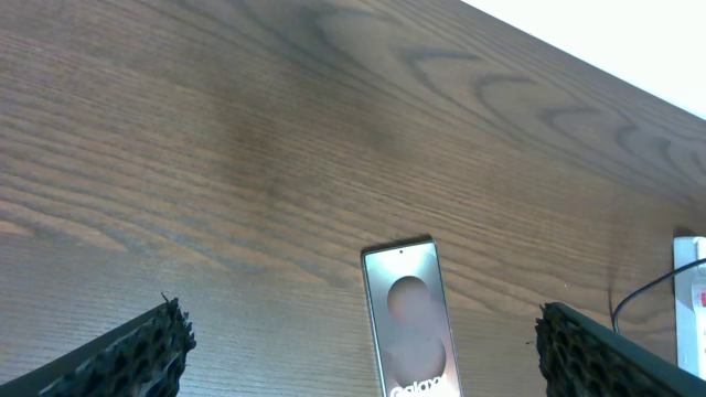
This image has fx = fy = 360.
Is distance camera to pixel [232, 373] smaller than 200 millimeters? (Y/N)
N
How far from the camera would you say pixel [126, 288] is? Answer in a sentence.
Pixel [126, 288] appears at a camera distance of 264 millimeters.
how far is it pixel [126, 288] to pixel [397, 157]
Answer in a sentence.
The straight-line distance between pixel [126, 288] and pixel [397, 157] is 257 millimeters.
Next, the distance between pixel [499, 119] and pixel [461, 165]. Answer in a sentence.
The segment joining pixel [499, 119] and pixel [461, 165] has a length of 82 millimeters.
Camera distance of pixel [499, 119]? Answer in a sentence.
In camera coordinates, pixel [499, 119] has a depth of 415 millimeters.
how far apart pixel [654, 126] and pixel [232, 373]
Answer in a sentence.
distance from pixel [654, 126] to pixel [232, 373] is roughly 638 millimeters
Which has the larger depth value, pixel [654, 126] or pixel [666, 42]? Answer in a sentence.
Between pixel [654, 126] and pixel [666, 42], the object deeper in the scene is pixel [654, 126].
Estimate how far from the lens pixel [461, 165] is. Answer in a sentence.
In this image, the depth of pixel [461, 165] is roughly 387 millimeters.
